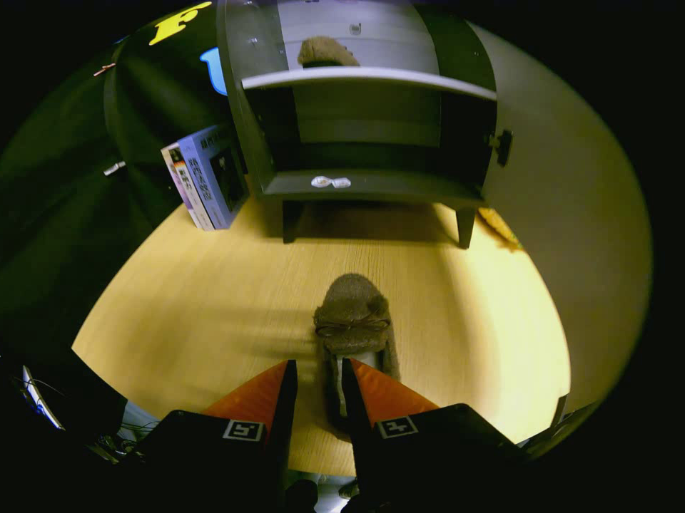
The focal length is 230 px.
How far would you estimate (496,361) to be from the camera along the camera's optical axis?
0.24 metres

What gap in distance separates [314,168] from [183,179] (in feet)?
0.83

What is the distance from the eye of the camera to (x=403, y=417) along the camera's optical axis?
67 mm

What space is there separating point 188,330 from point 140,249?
1.074ft

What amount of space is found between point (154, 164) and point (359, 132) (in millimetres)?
717

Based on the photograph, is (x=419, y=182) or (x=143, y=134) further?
(x=143, y=134)

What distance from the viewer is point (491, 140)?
23.2 centimetres

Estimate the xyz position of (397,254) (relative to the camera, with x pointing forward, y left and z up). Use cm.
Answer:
(37.8, -9.0, 0.4)

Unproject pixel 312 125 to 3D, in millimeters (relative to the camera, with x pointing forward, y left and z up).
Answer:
(455, 58, 348)

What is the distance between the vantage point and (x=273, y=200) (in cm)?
31.3

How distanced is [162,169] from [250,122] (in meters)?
0.66

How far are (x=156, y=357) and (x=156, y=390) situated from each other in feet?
0.20

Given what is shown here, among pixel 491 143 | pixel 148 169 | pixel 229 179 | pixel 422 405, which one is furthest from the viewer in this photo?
pixel 148 169

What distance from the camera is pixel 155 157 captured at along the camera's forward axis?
55.7 centimetres

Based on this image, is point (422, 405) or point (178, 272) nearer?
point (422, 405)

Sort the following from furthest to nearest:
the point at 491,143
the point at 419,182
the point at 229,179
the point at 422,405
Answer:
the point at 229,179, the point at 419,182, the point at 491,143, the point at 422,405

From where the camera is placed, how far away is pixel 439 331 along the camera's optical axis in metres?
0.28

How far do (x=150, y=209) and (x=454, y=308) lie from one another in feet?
3.32

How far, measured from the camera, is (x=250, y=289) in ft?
1.10

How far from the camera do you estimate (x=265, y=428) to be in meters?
0.06

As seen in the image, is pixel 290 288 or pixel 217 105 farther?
pixel 217 105

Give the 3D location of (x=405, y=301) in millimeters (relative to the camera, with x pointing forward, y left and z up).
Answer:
(317, -90, -72)

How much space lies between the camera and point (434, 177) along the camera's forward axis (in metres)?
0.34
